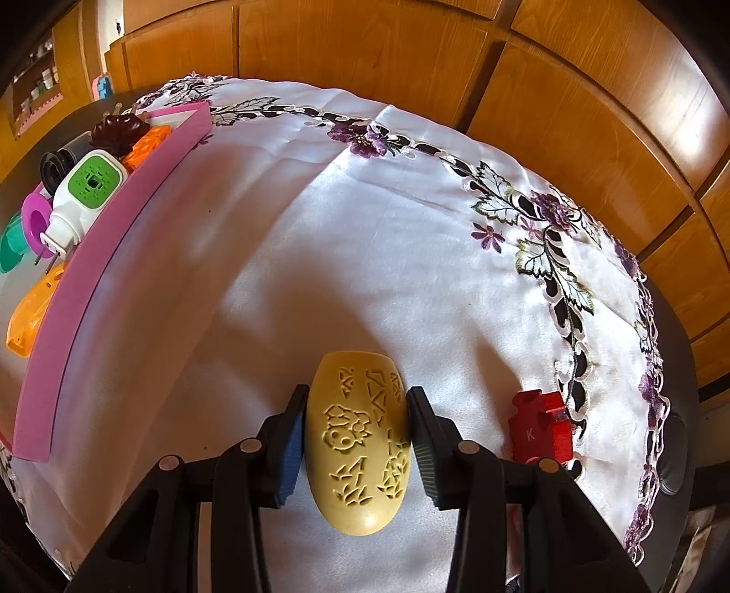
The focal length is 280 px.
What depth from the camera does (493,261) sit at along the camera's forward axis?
181 mm

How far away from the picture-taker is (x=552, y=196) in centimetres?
24.3

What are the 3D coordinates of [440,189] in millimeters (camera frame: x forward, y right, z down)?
(203, 66, -104)

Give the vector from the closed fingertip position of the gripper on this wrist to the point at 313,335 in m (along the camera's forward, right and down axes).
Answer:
(0.006, -0.023, -0.029)

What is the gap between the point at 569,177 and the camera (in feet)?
0.924

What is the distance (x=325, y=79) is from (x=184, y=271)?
14.68 inches

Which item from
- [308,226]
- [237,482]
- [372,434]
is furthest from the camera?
[308,226]

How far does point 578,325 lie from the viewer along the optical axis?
0.567ft

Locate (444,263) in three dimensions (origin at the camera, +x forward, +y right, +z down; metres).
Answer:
(0.171, 0.055, -0.035)

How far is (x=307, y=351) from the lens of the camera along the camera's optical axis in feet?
0.428

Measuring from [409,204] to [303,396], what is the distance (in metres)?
0.150

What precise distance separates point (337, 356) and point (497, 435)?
0.315ft

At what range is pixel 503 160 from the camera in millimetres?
255

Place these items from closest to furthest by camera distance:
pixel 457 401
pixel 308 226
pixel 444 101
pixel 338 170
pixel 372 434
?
pixel 372 434, pixel 457 401, pixel 308 226, pixel 338 170, pixel 444 101

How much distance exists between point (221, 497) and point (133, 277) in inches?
5.50

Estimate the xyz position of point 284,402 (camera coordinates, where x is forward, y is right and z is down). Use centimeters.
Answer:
(11.8, -3.3, 3.7)

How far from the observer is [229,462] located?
68 mm

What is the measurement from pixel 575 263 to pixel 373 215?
0.196 metres

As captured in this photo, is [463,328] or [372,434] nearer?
[372,434]

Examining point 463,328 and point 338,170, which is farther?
point 338,170

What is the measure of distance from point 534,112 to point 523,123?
0.025 meters

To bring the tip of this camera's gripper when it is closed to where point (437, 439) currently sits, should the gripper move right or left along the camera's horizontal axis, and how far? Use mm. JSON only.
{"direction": "right", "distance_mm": 24}

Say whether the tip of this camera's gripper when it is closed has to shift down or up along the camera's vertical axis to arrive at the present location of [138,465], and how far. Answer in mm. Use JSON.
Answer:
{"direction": "down", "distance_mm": 32}

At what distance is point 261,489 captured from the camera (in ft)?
0.209

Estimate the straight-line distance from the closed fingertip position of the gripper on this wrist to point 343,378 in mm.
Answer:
29

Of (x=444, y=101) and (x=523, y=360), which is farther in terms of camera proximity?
(x=444, y=101)

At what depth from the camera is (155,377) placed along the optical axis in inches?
4.25
